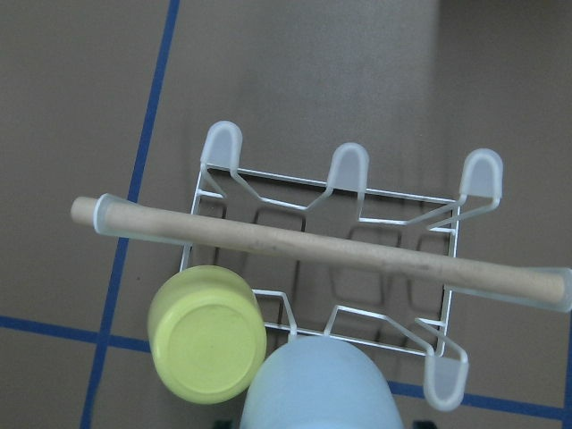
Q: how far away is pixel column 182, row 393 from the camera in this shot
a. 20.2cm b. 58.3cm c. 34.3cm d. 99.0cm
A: a.
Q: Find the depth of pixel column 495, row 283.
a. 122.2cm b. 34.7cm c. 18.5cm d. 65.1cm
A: c.
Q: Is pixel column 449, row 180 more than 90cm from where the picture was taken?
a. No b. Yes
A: a.
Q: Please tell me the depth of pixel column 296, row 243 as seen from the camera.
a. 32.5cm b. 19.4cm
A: b.
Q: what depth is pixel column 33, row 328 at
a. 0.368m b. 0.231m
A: a.
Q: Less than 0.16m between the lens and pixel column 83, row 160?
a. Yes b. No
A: b.
